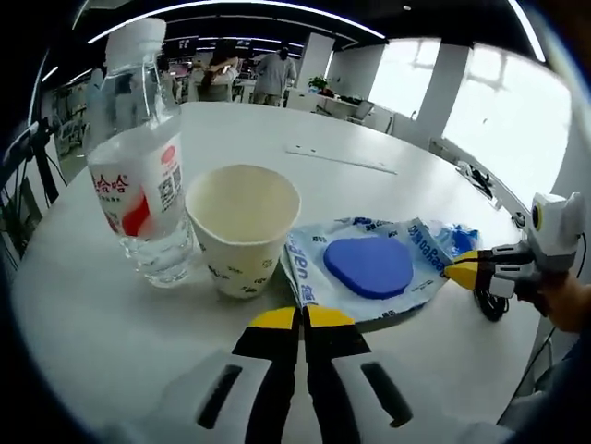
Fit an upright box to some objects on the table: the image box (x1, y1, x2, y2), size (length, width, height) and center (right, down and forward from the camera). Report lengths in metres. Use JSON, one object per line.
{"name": "white paper cup", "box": [186, 165, 300, 299], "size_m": [0.067, 0.065, 0.079], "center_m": [-0.039, 0.015, 0.133]}

